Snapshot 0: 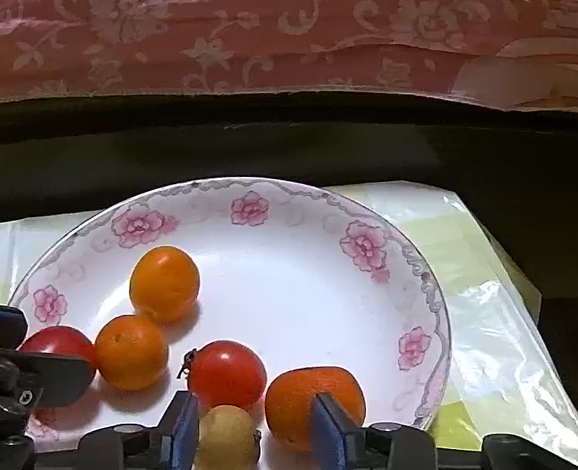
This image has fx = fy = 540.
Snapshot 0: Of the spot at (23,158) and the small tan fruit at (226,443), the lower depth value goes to the small tan fruit at (226,443).
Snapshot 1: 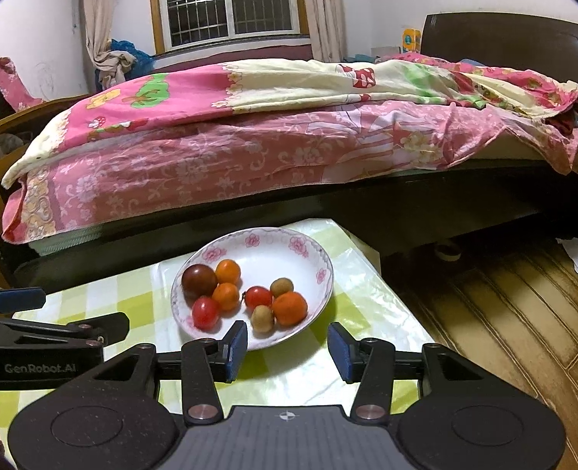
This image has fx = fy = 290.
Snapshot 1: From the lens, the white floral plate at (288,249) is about 14.4 inches away.
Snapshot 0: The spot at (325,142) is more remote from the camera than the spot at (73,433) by 4.7 inches.
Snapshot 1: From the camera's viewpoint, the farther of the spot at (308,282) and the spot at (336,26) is the spot at (336,26).
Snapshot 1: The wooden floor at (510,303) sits 23.0 inches from the camera.
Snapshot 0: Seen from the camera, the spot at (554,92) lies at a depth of 12.0 inches.
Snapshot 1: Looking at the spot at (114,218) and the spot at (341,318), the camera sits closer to the spot at (341,318).
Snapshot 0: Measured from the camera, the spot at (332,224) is 10.3 inches away.
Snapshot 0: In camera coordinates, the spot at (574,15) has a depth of 10.9 inches.
